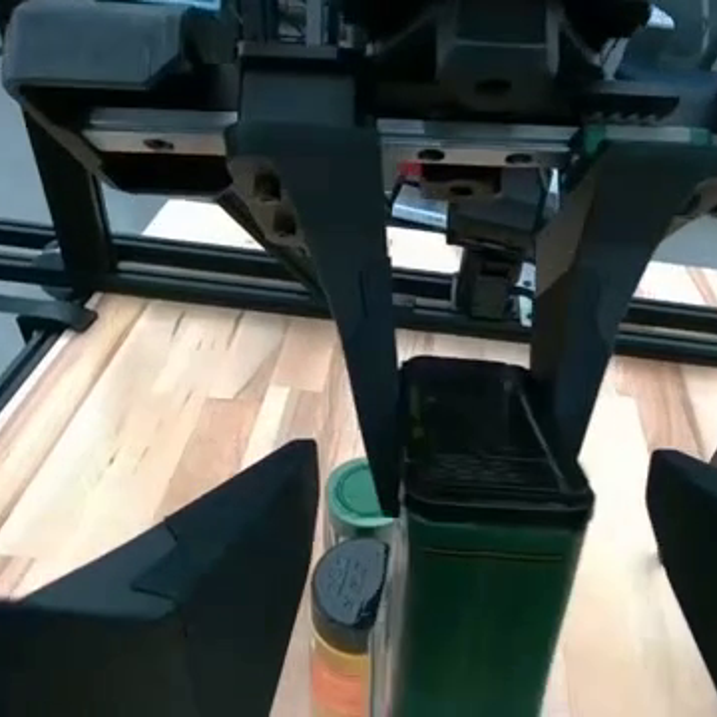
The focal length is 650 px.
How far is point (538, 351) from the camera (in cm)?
14.9
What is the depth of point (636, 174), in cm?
12.4
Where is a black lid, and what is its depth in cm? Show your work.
Position in the image: (347, 586)
Opposite edges: (332, 644), (358, 538)
Apparent span = √((358 - 332)² + (644 - 538)²) = 109 px
True span ≈ 4.6 cm
Depth = focal length × true span / apparent span = 650 × 4.6 / 109 = 27.4 cm
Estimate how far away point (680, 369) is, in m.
0.61
